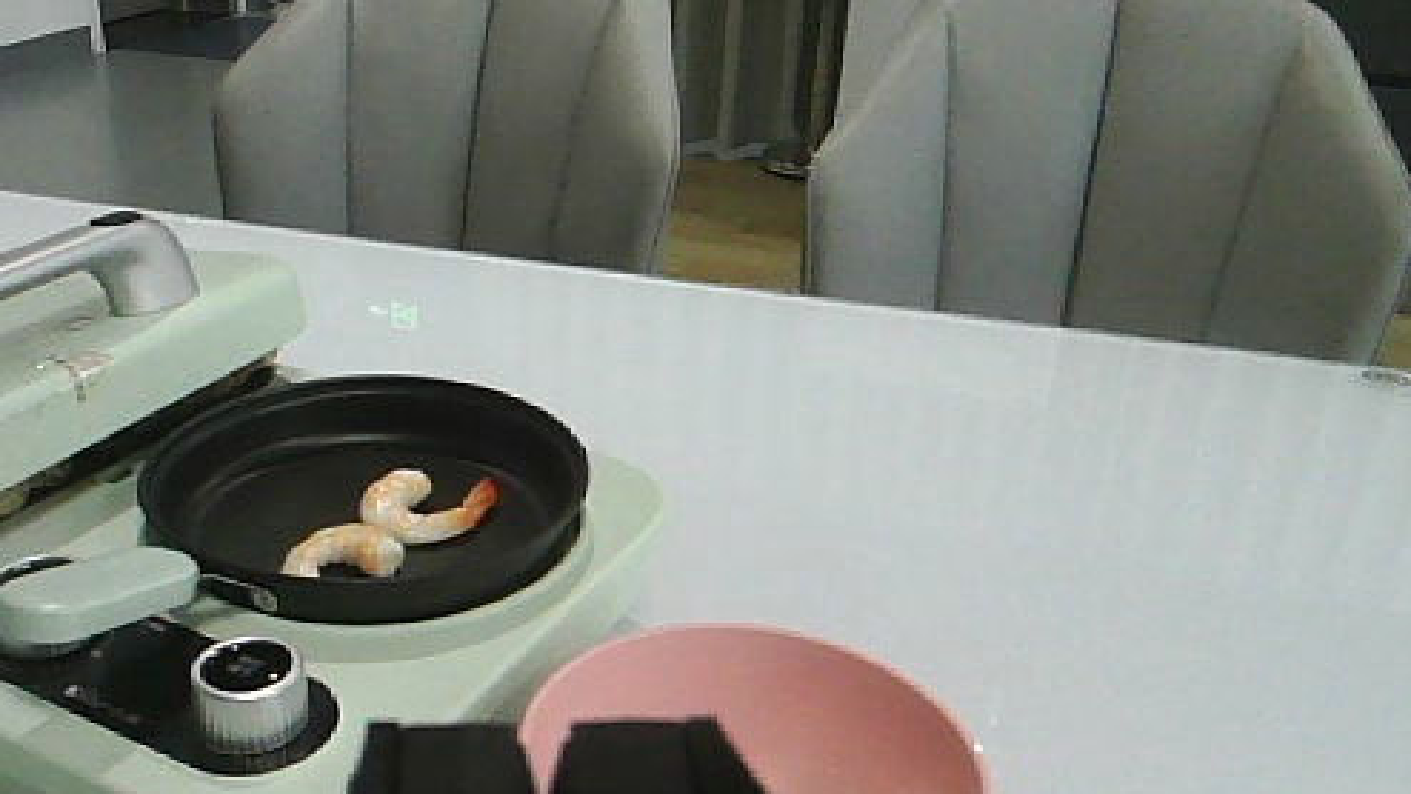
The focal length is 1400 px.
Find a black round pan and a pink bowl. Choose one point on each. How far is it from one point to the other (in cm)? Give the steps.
Black round pan: at (275, 466), depth: about 56.1 cm
Pink bowl: at (878, 778), depth: about 41.9 cm
Gap in the image plane: about 22.3 cm
Depth gap = 56.1 - 41.9 = 14.2 cm
Straight-line distance = sqrt(gap in the image plane^2 + depth gap^2) = sqrt(22.3^2 + 14.2^2) = 26.4 cm
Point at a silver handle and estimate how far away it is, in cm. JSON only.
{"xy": [129, 252], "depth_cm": 53.3}
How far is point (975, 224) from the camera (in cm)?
124.3
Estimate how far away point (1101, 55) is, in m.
1.22
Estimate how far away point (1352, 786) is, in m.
0.48
